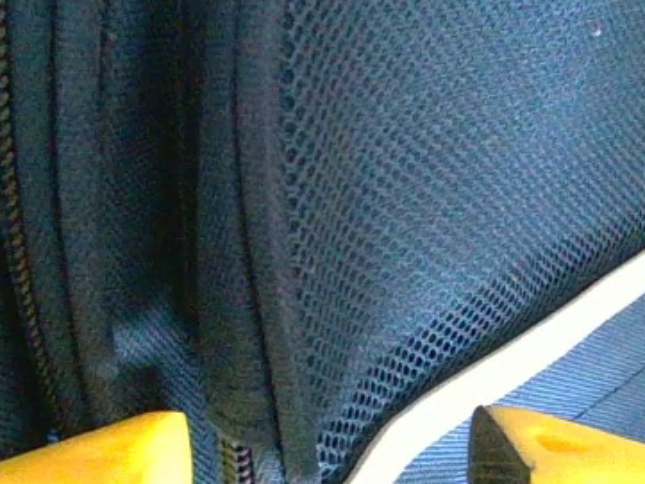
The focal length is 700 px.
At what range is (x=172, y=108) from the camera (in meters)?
0.081

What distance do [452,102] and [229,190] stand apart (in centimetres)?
3.9

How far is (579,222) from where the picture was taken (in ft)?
0.433

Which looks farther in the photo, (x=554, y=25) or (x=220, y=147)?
(x=554, y=25)

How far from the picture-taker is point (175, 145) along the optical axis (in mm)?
84

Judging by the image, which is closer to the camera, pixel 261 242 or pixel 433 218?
pixel 261 242

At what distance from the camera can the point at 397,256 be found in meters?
0.101

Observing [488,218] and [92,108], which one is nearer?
[92,108]

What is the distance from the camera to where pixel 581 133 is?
12.5 cm

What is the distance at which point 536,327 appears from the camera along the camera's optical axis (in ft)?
0.422

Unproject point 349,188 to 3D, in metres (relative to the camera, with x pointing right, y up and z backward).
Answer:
(0.003, 0.007, -0.091)

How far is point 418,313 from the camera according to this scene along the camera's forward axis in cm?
10.8

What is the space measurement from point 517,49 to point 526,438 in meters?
0.058

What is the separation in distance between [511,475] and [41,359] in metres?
0.056

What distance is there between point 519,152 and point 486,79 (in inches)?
0.65

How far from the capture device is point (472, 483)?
0.312 feet

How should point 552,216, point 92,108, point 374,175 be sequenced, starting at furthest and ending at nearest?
point 552,216
point 374,175
point 92,108

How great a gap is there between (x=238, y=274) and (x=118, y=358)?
0.062 ft

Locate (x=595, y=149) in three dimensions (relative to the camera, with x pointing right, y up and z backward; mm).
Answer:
(52, 18, -130)

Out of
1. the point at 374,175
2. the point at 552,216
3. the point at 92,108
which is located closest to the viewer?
the point at 92,108

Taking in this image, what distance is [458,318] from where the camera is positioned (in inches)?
4.53

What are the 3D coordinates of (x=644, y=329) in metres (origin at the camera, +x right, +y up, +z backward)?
(0.072, -0.020, -0.158)
